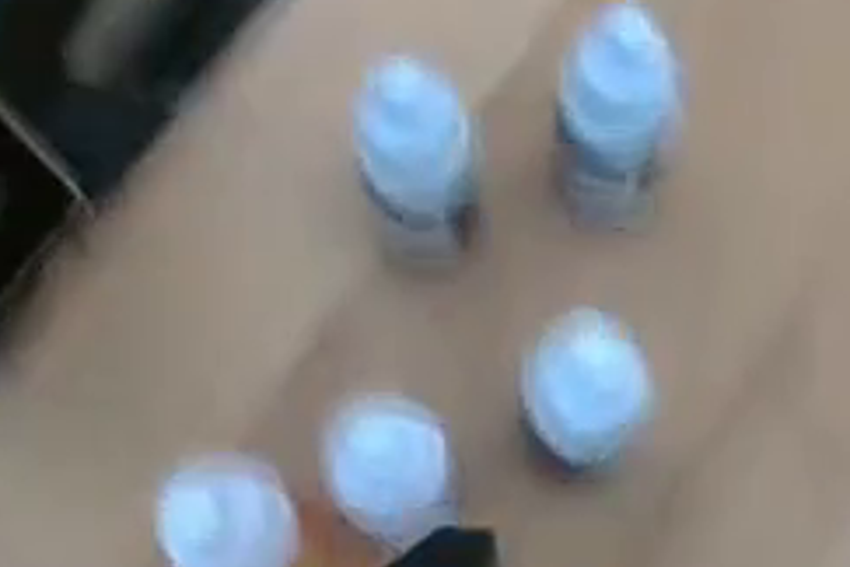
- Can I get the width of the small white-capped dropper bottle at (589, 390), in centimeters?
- 1.8 centimeters.
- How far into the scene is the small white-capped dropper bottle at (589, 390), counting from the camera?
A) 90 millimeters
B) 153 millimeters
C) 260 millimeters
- B) 153 millimeters
